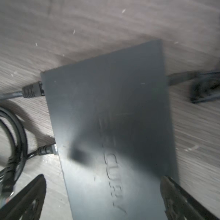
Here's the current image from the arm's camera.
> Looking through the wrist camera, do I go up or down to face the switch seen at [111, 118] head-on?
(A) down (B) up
(B) up
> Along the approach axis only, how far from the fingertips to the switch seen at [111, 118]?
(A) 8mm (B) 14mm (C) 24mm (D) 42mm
(C) 24mm
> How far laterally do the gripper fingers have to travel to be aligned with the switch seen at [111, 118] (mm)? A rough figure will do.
8mm right.
